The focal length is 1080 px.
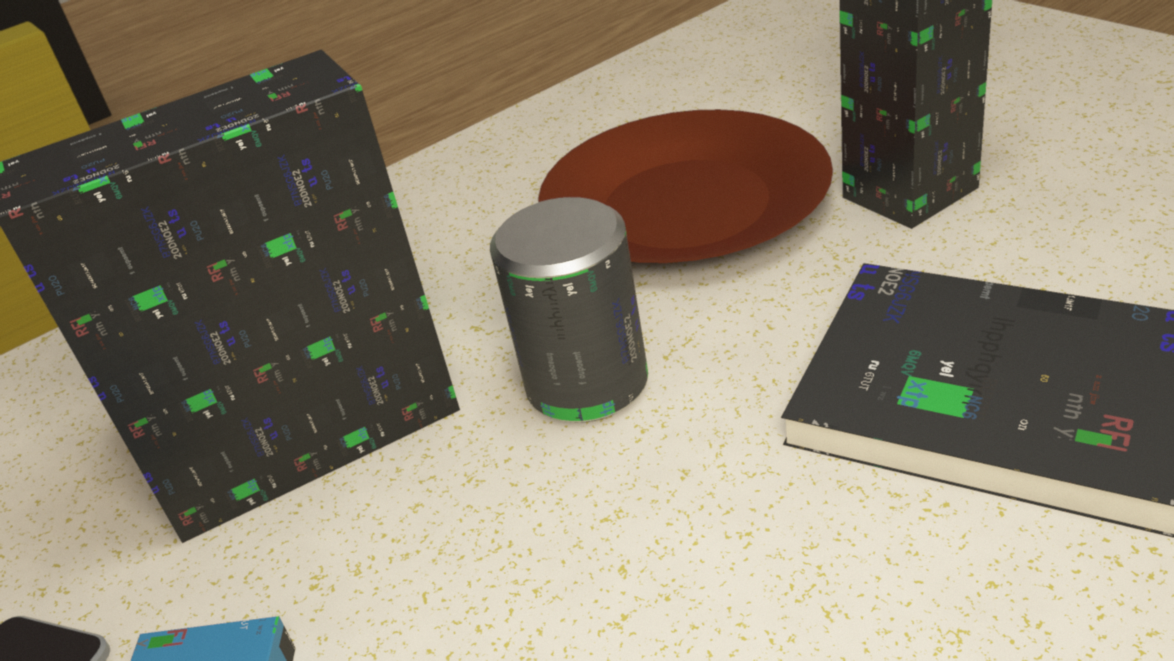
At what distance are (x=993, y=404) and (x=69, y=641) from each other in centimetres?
48.0

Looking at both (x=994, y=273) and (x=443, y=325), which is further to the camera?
(x=443, y=325)

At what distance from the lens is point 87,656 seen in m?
0.531

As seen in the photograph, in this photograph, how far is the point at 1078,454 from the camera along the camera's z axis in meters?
0.517

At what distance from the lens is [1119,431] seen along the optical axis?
52.4cm

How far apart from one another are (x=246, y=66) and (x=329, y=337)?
10.994 feet

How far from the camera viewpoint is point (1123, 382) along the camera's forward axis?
55.0 cm

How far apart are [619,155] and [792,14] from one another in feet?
0.994

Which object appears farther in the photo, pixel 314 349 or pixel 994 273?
pixel 994 273

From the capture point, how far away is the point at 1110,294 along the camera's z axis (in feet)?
2.091

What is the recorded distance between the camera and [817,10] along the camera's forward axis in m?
1.026

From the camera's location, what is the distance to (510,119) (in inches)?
37.20

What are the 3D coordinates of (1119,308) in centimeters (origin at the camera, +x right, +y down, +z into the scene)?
(29.2, -1.2, 59.5)

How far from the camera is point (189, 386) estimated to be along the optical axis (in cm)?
55.0

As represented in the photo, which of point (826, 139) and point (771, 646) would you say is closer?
point (771, 646)

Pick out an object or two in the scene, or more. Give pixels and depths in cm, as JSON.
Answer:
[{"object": "plate", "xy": [698, 180], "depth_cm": 80.5}, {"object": "box", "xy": [235, 286], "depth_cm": 53.7}]

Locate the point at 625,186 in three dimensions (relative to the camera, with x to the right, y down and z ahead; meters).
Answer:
(0.029, -0.108, 0.815)

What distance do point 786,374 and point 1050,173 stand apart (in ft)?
0.893
